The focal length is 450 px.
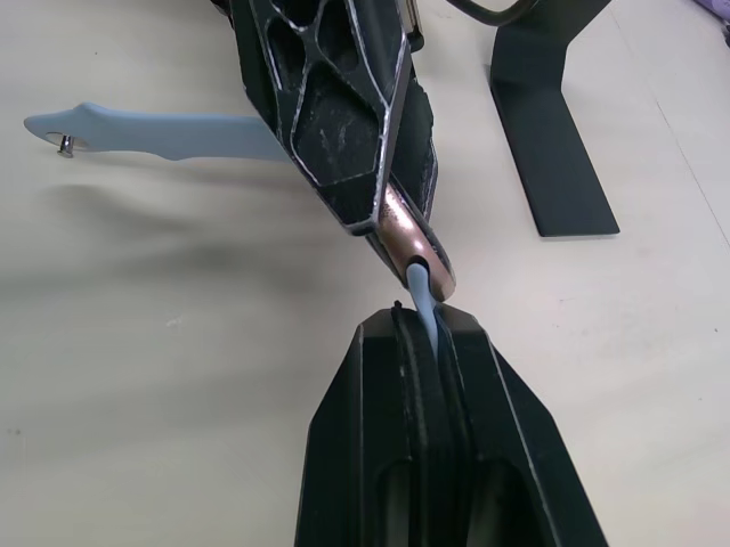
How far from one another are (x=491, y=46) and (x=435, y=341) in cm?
23.6

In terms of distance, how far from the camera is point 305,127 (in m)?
0.069

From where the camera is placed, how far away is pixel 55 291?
4.94 inches

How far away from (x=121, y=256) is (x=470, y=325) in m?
0.110

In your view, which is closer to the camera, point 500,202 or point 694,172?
point 500,202

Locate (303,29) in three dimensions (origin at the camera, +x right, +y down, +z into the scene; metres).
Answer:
(-0.009, -0.036, 0.066)

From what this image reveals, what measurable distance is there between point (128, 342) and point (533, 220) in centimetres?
17.8

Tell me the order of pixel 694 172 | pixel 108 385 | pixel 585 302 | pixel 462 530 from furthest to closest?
pixel 694 172, pixel 585 302, pixel 108 385, pixel 462 530

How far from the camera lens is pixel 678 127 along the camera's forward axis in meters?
0.305

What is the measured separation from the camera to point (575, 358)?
0.192 m

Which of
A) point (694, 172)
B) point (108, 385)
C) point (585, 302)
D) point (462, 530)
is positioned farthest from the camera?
point (694, 172)

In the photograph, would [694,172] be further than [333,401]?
Yes

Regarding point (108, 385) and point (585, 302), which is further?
point (585, 302)

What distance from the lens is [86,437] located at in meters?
0.116

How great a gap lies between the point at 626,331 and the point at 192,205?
0.200 metres

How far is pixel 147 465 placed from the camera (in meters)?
0.119

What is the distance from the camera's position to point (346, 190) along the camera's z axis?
70mm

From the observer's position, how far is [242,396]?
0.441 feet

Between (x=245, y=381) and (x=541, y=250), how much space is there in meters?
0.146

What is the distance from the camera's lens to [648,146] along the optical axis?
28.1 cm

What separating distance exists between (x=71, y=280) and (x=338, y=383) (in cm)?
9.8

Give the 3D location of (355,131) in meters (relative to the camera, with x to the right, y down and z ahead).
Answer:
(-0.001, -0.021, 0.068)

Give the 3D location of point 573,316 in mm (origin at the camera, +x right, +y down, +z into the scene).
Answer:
(94, 21, 201)
